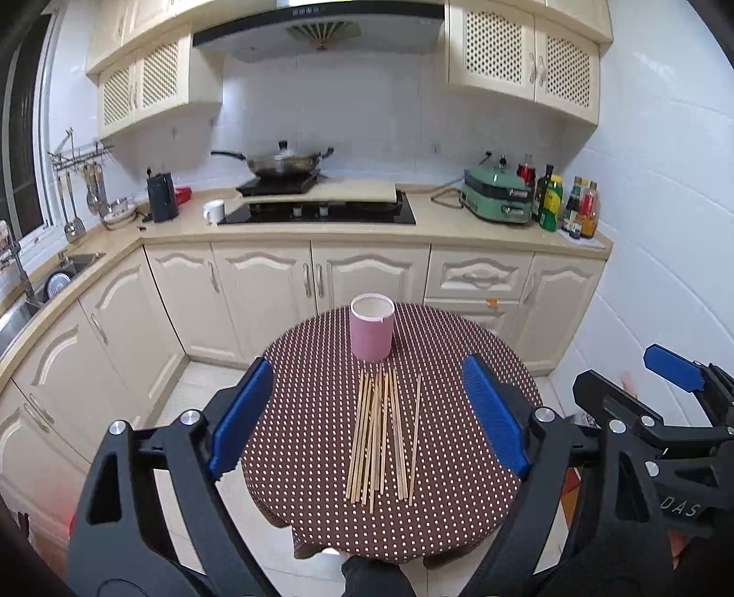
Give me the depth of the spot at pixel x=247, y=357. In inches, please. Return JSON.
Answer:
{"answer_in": 51.9}
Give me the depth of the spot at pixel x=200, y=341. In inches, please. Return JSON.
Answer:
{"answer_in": 50.1}
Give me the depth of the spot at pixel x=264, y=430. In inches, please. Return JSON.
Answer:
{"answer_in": 15.7}
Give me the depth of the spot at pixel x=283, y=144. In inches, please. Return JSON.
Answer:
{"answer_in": 42.7}
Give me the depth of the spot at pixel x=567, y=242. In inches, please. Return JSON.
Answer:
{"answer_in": 38.8}
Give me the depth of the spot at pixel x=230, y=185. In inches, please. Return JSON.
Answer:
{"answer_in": 55.4}
